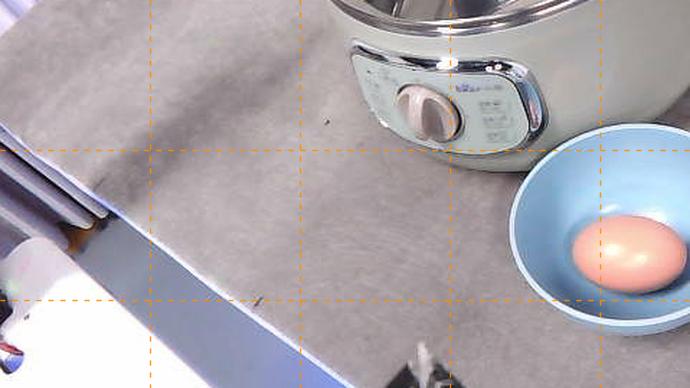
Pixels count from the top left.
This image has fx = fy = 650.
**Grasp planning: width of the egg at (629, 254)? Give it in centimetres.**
4.2 cm.

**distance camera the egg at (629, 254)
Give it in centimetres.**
34.5 cm.

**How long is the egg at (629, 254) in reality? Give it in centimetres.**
6.0 cm.

